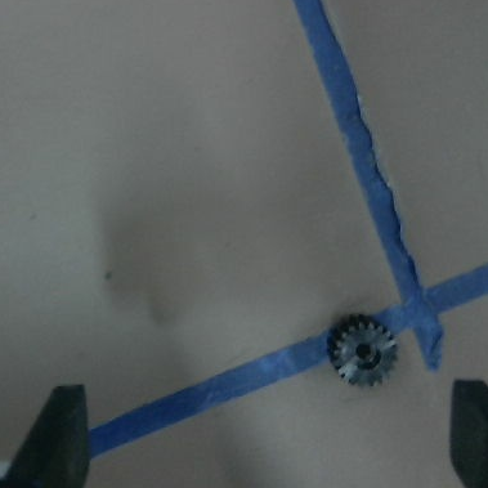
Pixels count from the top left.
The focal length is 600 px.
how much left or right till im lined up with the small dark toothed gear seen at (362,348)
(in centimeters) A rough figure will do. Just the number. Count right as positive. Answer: +4
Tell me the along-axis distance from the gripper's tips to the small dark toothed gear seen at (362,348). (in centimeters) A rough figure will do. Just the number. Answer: 4
